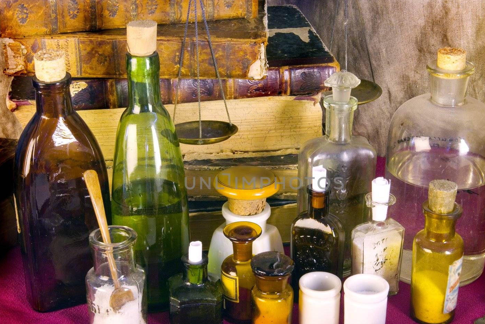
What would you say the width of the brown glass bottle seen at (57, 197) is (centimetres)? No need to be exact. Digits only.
9
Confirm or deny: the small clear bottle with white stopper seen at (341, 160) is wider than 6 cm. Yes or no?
yes
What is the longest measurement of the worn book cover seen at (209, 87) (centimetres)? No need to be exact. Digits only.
34
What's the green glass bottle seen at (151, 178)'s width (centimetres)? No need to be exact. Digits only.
7
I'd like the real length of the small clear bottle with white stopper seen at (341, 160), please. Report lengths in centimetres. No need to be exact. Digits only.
20
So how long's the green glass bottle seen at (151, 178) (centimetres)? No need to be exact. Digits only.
28
